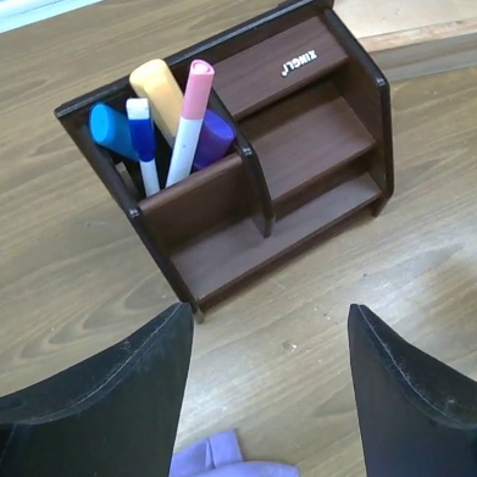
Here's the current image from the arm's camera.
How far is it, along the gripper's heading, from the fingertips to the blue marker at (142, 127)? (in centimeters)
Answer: ~15 cm
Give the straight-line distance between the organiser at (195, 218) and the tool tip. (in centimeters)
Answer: ~19 cm
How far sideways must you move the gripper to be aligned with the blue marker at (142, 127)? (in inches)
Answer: left 3 in
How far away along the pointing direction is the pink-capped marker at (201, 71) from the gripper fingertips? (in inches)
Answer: ~6 in
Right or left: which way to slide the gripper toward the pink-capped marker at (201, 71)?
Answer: left
